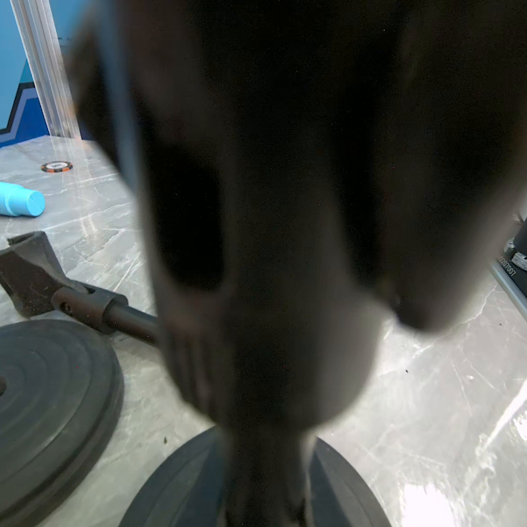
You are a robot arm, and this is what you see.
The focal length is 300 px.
The lateral move that lines the hand up with the rod @ x=126, y=319 is nine centimetres left.
Measured along the approach axis, the fingertips are short of the rod @ x=126, y=319 by nine centimetres.
